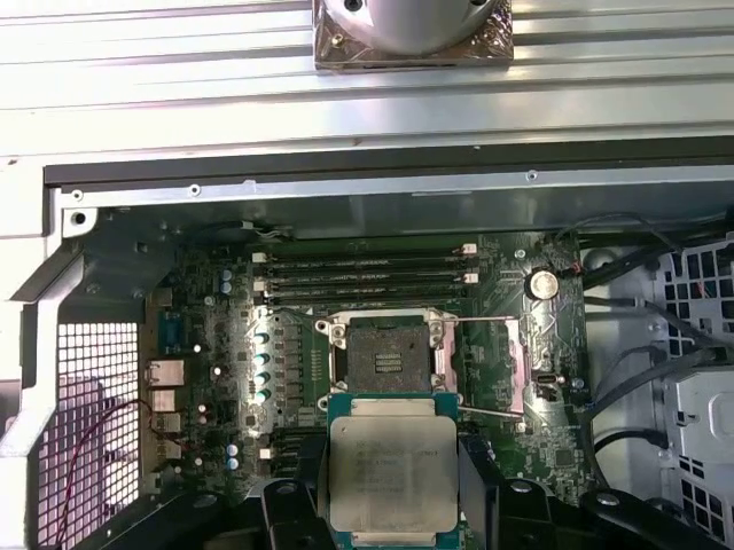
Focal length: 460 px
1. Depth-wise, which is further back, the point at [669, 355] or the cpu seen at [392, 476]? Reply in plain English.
Comparing the cpu seen at [392, 476] and the point at [669, 355], the more distant object is the point at [669, 355].
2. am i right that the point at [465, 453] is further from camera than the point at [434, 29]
nope
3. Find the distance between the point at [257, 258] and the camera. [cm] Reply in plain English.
The camera is separated from the point at [257, 258] by 31.6 cm.
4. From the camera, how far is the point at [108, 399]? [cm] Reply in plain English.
The depth of the point at [108, 399] is 25.9 cm.
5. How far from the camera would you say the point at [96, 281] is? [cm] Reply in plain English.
Relative to the camera, the point at [96, 281] sits at a depth of 22.4 cm.
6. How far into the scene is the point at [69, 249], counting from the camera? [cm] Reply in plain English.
The distance between the lens and the point at [69, 249] is 19.6 cm.
